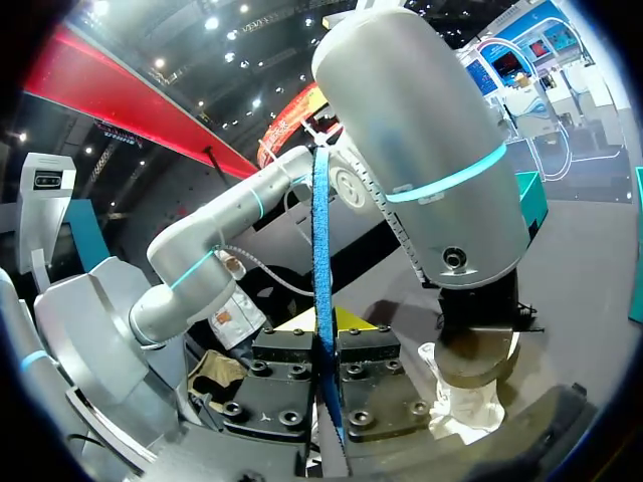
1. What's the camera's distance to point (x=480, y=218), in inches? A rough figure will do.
4 in.
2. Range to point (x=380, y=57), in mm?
78 mm.
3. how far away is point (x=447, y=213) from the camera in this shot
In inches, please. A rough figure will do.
4 in.
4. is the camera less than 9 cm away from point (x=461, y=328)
No.
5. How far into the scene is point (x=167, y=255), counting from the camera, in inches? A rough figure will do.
12 in.
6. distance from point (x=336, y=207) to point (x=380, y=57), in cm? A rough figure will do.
260 cm.
